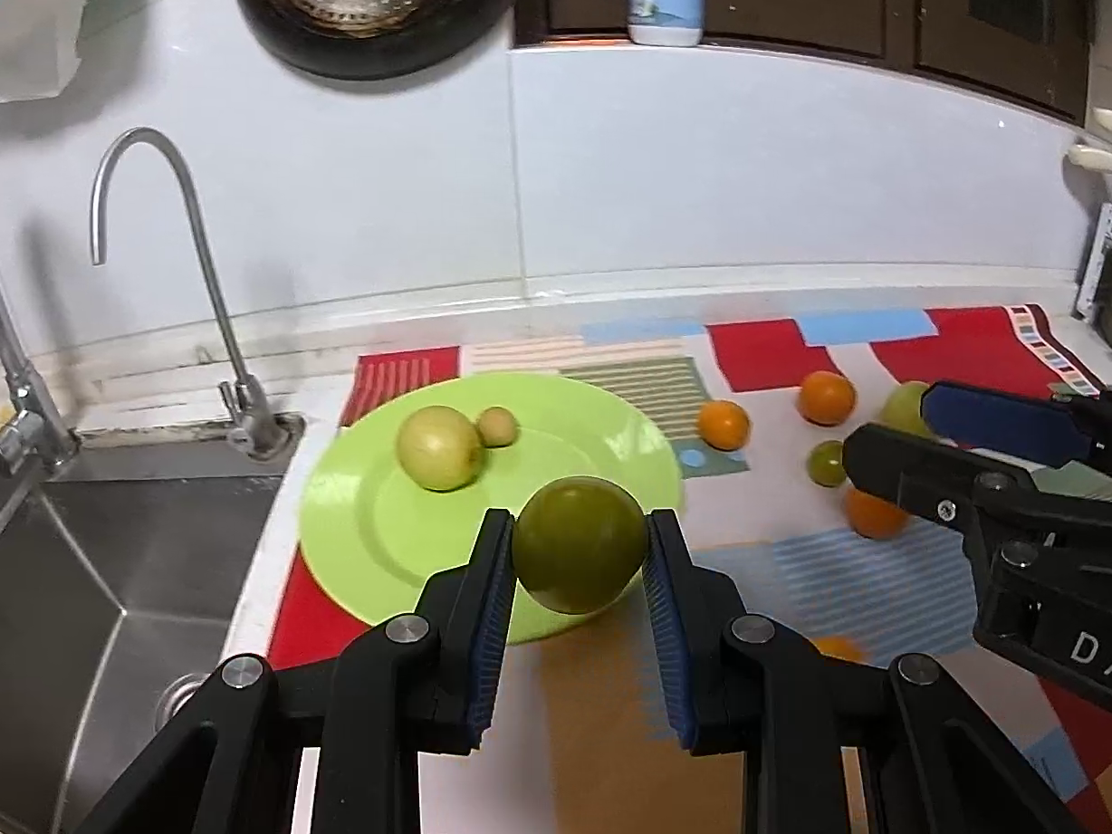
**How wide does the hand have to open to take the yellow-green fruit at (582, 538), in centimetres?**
Best guess: 3 centimetres.

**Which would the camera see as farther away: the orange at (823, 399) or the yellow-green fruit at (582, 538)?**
The orange lies farther out.

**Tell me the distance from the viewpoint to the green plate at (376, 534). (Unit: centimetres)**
Estimated at 29 centimetres.

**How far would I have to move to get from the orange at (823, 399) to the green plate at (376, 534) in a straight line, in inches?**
I get 12 inches.

